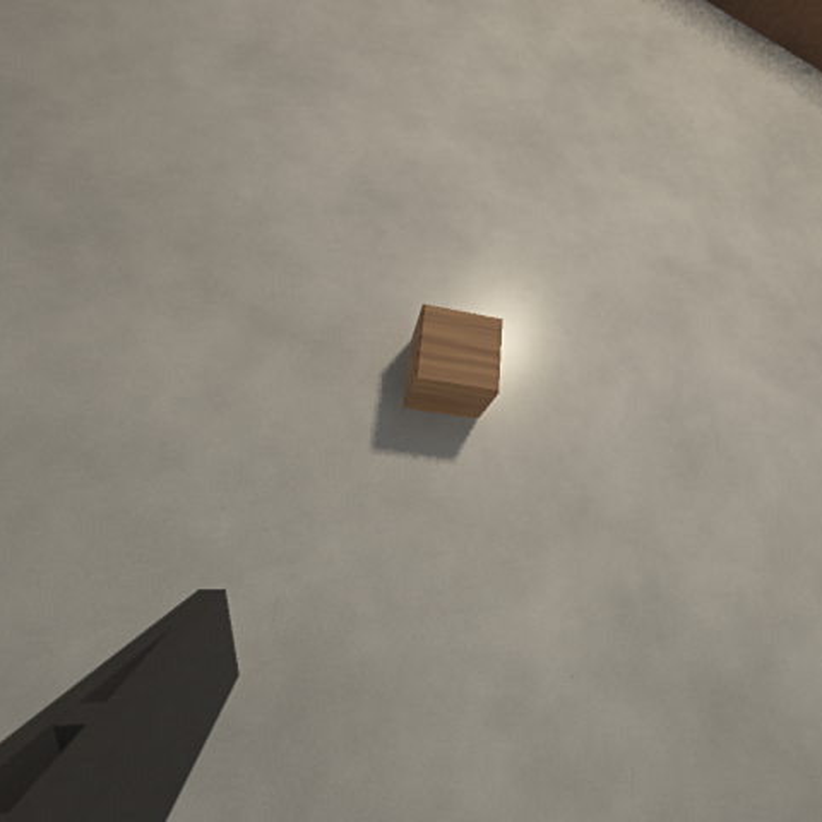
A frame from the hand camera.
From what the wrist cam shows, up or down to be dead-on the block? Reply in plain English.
The answer is up.
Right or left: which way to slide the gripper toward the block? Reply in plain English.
Pretty sure it's left.
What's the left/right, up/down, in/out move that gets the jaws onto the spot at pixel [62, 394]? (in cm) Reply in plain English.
To get to the spot at pixel [62, 394]: 17.5 cm to the left, 0.5 cm up and 13.8 cm forward.
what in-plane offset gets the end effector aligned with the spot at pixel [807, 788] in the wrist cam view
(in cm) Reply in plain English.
Translate 13.8 cm to the right and 16.9 cm down.
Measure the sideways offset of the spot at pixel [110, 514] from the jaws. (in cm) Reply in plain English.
15.0 cm to the left or so.
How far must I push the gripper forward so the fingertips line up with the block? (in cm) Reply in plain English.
Roughly 14.9 cm.
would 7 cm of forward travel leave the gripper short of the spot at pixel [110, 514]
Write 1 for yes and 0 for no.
1
